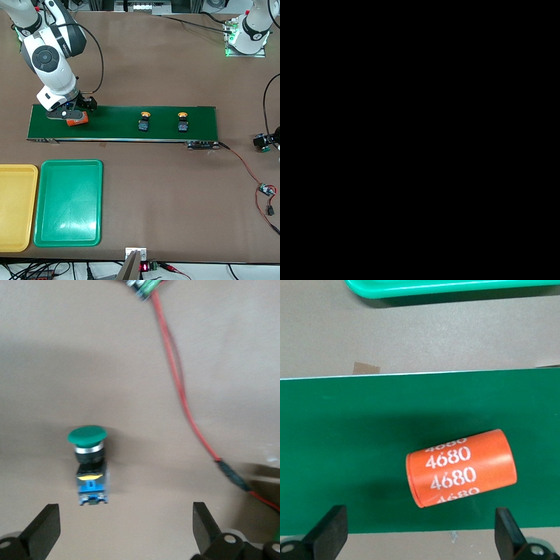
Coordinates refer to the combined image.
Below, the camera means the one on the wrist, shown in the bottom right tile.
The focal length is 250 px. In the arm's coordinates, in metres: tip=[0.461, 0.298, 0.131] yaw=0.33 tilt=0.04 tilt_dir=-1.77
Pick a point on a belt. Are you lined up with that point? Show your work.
Belt: at (460, 515)
Where the gripper would land: (425, 498)
Error right in the picture ≈ 0.028 m
Error up in the picture ≈ -0.037 m
Picture right, in the arm's axes = (cos(yaw), sin(yaw)) = (cos(0.33), sin(0.33)) = (0.946, 0.324)
Picture up, in the arm's axes = (-sin(yaw), cos(yaw)) = (-0.324, 0.946)
Move = error right · picture right + error up · picture up = 0.028 · (0.946, 0.324) + (-0.037) · (-0.324, 0.946) = (0.038, -0.026) m
Goal = tip + move = (0.461, 0.298) + (0.038, -0.026) = (0.499, 0.272) m
Distance to move = √(0.038² + (-0.026)²) = 0.046 m
Lined up (within 0.02 m)? 0.046 ≥ 0.02, so no
